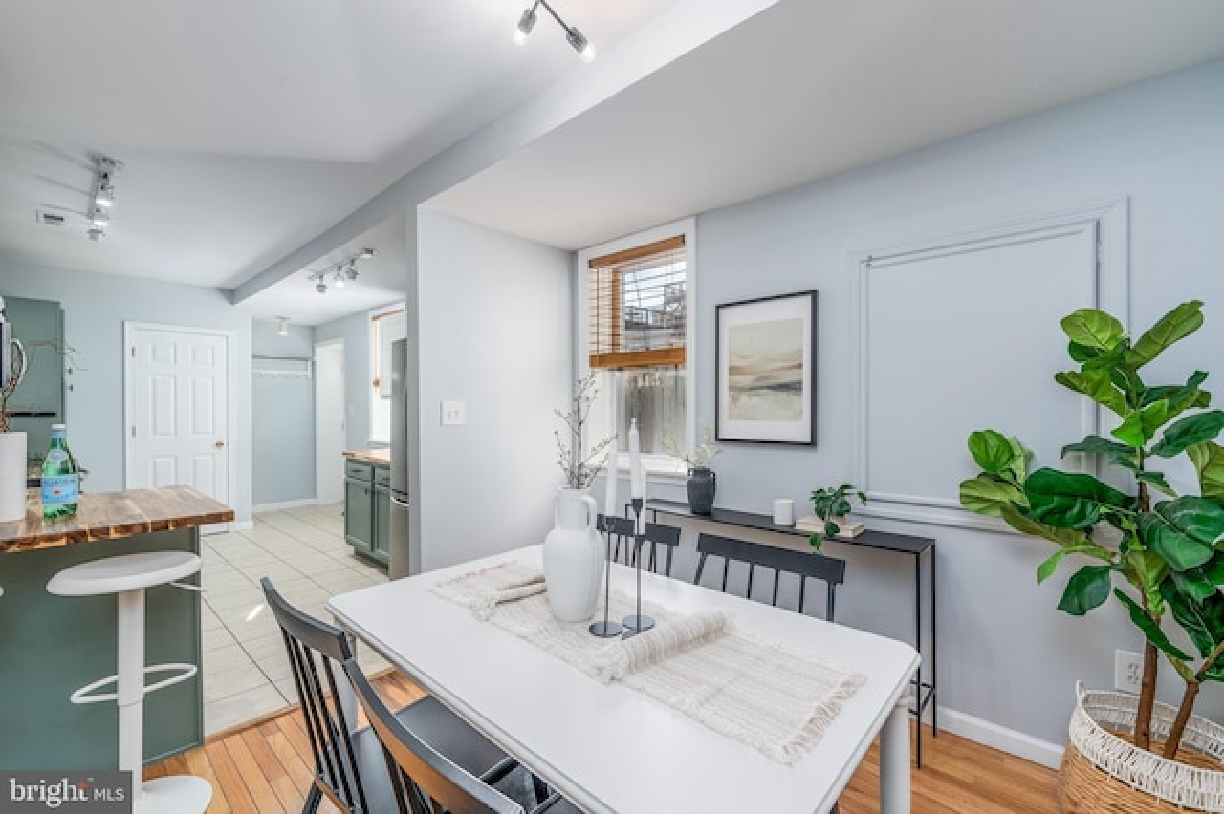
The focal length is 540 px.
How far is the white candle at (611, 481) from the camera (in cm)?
149.7
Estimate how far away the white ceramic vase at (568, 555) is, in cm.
143.6
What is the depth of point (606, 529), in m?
1.390
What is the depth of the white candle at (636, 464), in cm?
133.4
